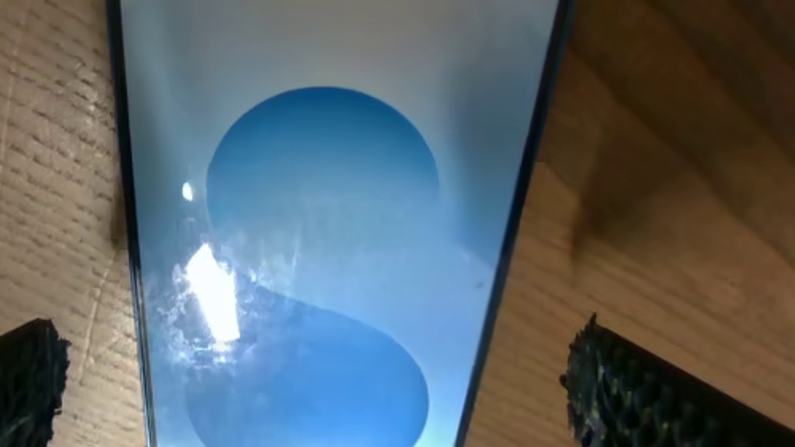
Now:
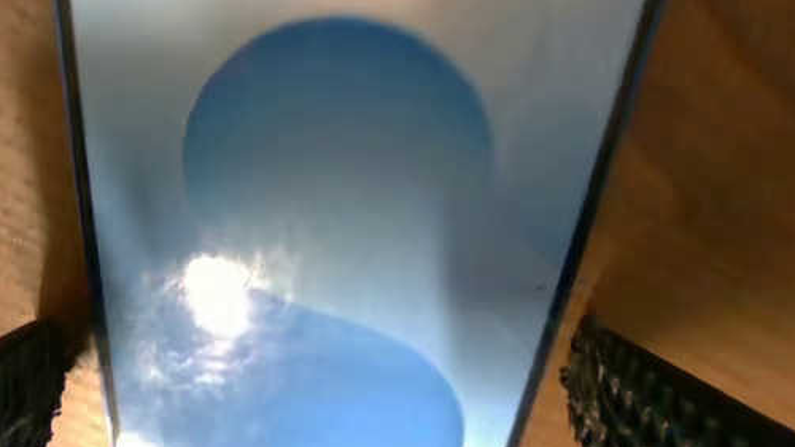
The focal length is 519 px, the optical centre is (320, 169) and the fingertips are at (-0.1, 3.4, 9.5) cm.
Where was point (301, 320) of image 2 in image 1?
[298, 310]
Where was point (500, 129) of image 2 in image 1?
[443, 164]
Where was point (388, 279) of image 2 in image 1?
[361, 278]
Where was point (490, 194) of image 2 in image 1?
[439, 216]
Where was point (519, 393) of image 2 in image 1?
[469, 368]
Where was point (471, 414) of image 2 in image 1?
[434, 391]
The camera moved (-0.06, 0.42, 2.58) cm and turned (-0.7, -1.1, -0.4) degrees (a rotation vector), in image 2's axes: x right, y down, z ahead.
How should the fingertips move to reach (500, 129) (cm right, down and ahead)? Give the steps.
Same point in image 1: (443, 164)
Lens distortion: small
With the camera's turn undone = (443, 164) rotated by (0.7, 1.1, 0.4) degrees = (454, 159)
Disparity in x = 454 - 500 = -46 px
Pixels from centre = 454 - 320 = 134 px
Depth = (focal length × move right - pixels from centre × move ahead) / disparity = (519 × (-0.06) - 134 × 2.58) / (-46) = (-31.14 - 345.72) / (-46) = -376.86 / (-46) = 8.2 cm
Right of the camera = (x - centre x) × depth / focal length = (500 - 320) × 8.2 / 519 = 2.8 cm
Down from the camera = (y - centre y) × depth / focal length = (129 - 169) × 8.2 / 519 = -0.6 cm
Offset = (right, down, depth) - fingertips = (2.8, -0.6, 8.2) - (-0.1, 3.4, 9.5) = (2.9, -4.0, -1.3) cm
Between the fingers? no
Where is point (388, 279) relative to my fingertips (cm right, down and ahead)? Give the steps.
Same point in image 1: (361, 278)
Lens distortion: small
With the camera's turn undone = (361, 278) rotated by (0.7, 1.1, 0.4) degrees = (370, 272)
Disparity in x = 370 - 388 = -18 px
Pixels from centre = 370 - 320 = 50 px
Depth = (focal length × move right - pixels from centre × move ahead) / disparity = (519 × (-0.06) - 50 × 2.58) / (-18) = (-31.14 - 129) / (-18) = -160.14 / (-18) = 8.9 cm
Right of the camera = (x - centre x) × depth / focal length = (388 - 320) × 8.9 / 519 = 1.2 cm
Down from the camera = (y - centre y) × depth / focal length = (279 - 169) × 8.9 / 519 = 1.9 cm
Offset = (right, down, depth) - fingertips = (1.2, 1.9, 8.9) - (-0.1, 3.4, 9.5) = (1.3, -1.5, -0.6) cm
Between the fingers? maybe
